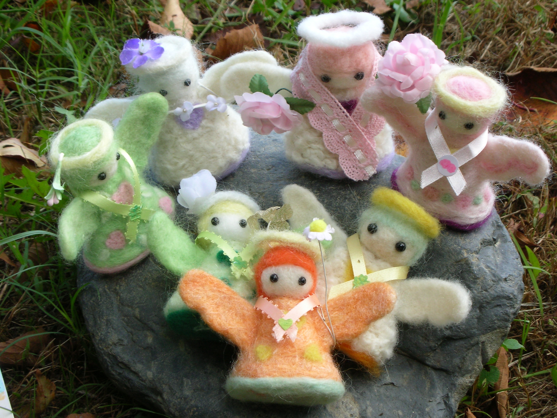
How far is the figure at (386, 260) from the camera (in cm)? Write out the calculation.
Opposite edges: (299, 185), (375, 375)
True span ≈ 10.7 cm
Span in the image = √((375 − 299)² + (375 − 185)²) = 205 px
Focal length ≈ 1380 px
Depth = focal length × true span ÷ span in the image = 1380 × 10.7 ÷ 205 = 72.0 cm
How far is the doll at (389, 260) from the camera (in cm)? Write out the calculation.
Opposite edges: (299, 185), (375, 374)
True span ≈ 10.7 cm
Span in the image = √((375 − 299)² + (374 − 185)²) = 204 px
Depth = focal length × true span ÷ span in the image = 1380 × 10.7 ÷ 204 = 72.4 cm
